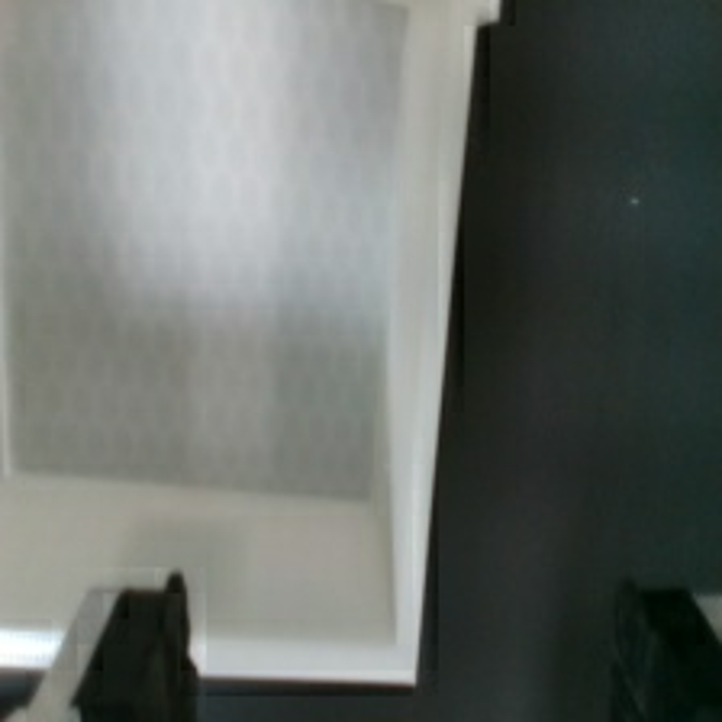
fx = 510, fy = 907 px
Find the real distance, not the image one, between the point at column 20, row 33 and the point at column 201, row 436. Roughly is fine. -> ~0.07 m.
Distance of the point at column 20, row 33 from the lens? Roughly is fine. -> ~0.12 m.
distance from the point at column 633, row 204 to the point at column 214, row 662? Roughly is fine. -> ~0.13 m.
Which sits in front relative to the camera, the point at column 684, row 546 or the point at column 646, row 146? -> The point at column 646, row 146.
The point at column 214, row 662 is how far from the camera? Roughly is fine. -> ~0.12 m.
